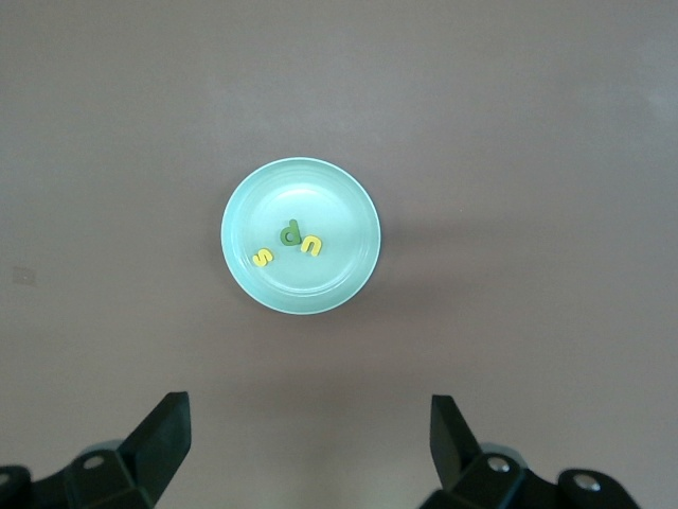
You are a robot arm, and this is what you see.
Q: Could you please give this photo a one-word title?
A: Letters
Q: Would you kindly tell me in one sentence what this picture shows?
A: A round turquoise plate holding one green and two yellow letter shapes sits on a plain greyish surface, with two black gripper fingers visible at the bottom of the view.
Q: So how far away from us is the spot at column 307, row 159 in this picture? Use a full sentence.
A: From the viewpoint of this photo, the spot at column 307, row 159 is 495 millimeters away.
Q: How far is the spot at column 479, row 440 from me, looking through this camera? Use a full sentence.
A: From where the picture was taken, the spot at column 479, row 440 is about 584 millimeters away.
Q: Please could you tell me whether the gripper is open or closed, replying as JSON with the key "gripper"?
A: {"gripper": "open"}
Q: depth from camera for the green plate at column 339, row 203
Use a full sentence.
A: Judging by eye, the green plate at column 339, row 203 is 524 millimeters from the camera.
